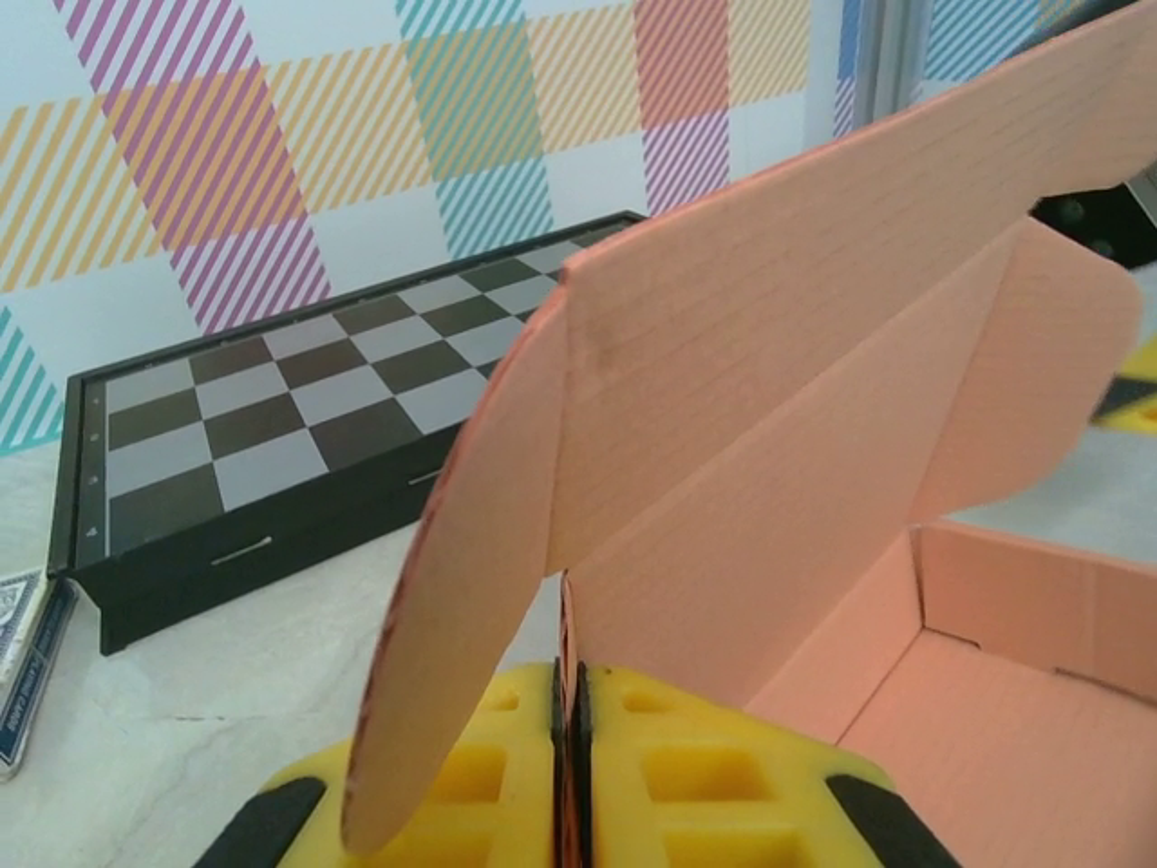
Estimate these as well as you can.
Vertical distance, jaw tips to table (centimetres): 11
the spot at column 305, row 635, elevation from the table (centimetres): 0
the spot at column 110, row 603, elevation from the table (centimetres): 2
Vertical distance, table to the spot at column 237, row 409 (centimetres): 4
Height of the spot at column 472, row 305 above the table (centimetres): 4
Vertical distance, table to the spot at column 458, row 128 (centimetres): 11
